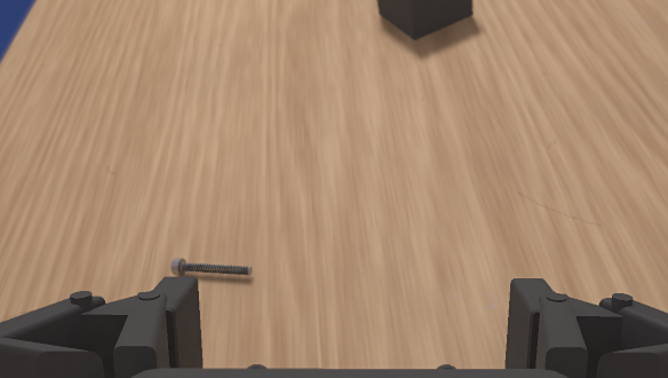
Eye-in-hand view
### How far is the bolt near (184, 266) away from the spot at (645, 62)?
~7.7in

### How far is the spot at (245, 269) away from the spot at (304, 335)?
~1.3in

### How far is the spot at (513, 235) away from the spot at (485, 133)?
~2.1in

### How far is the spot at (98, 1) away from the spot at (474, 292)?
~12.0in

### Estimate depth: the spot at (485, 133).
~9.5in

